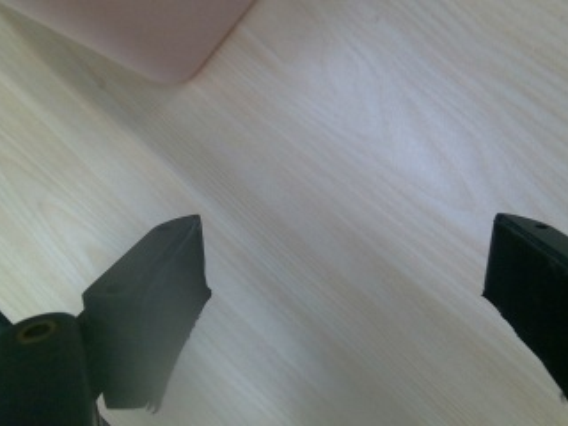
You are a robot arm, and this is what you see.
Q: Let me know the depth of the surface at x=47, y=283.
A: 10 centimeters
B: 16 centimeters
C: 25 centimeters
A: C: 25 centimeters
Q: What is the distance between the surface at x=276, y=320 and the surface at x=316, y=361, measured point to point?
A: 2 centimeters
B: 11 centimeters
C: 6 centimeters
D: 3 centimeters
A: D: 3 centimeters
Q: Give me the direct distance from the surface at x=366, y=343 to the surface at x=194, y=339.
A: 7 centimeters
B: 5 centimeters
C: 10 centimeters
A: C: 10 centimeters
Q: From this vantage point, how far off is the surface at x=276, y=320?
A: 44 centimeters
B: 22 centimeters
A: B: 22 centimeters
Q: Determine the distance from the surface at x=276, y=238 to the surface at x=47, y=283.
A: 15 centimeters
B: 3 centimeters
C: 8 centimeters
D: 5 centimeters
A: A: 15 centimeters
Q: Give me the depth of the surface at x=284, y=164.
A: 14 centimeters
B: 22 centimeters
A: B: 22 centimeters
